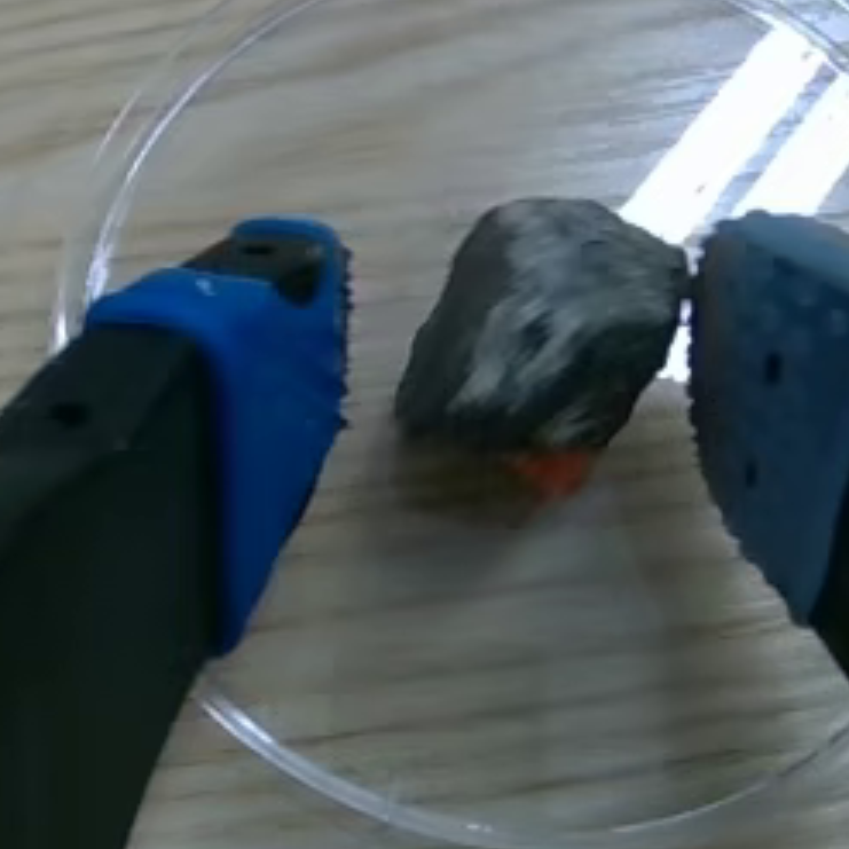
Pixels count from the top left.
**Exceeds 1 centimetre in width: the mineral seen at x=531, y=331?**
yes

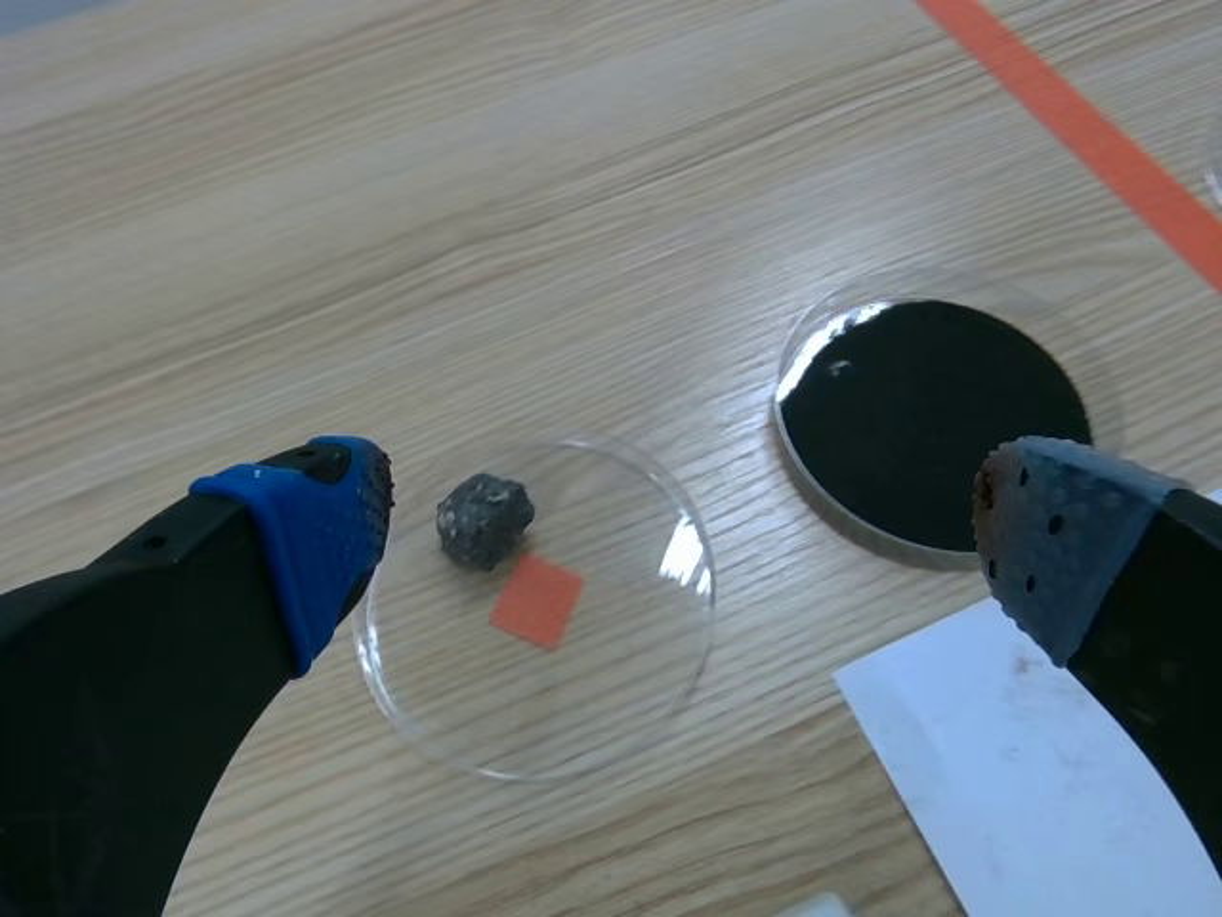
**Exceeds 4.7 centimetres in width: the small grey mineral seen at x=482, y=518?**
no

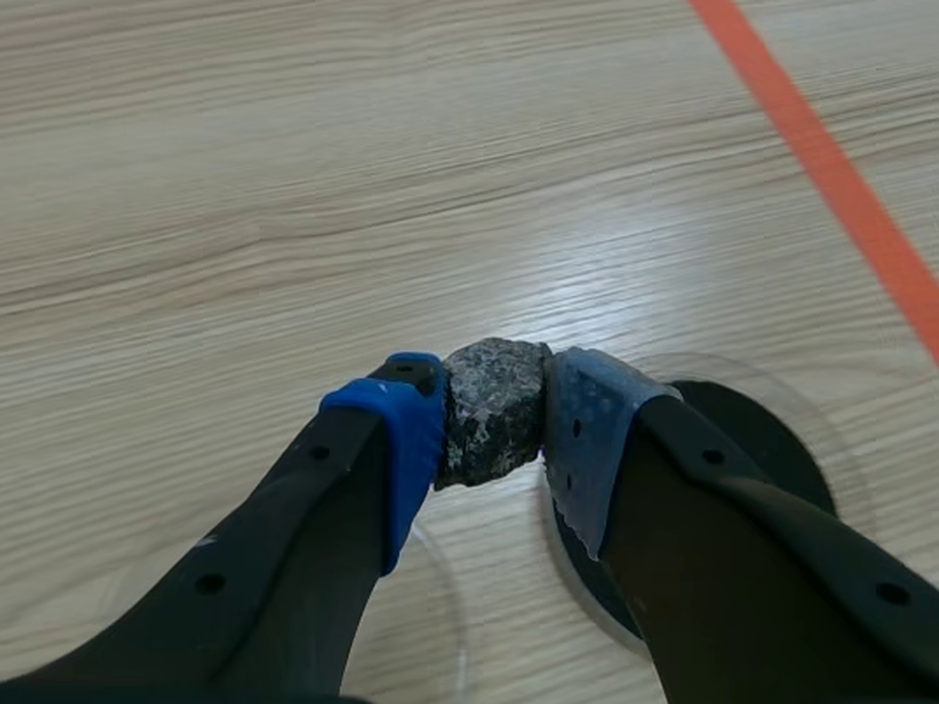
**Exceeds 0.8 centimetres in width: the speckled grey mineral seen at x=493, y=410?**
yes

